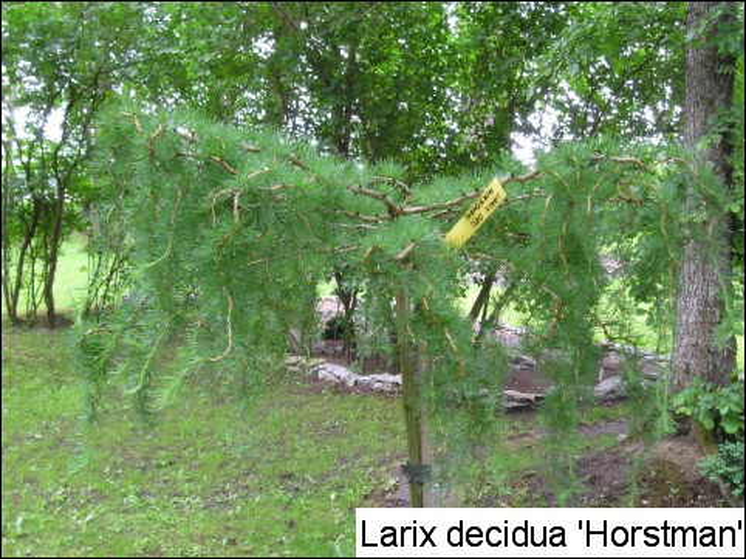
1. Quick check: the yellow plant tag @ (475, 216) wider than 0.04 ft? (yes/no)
yes
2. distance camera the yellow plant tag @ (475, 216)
It's roughly 5.7 ft from the lens.
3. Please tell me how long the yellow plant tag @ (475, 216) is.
Roughly 0.4 ft at its longest.
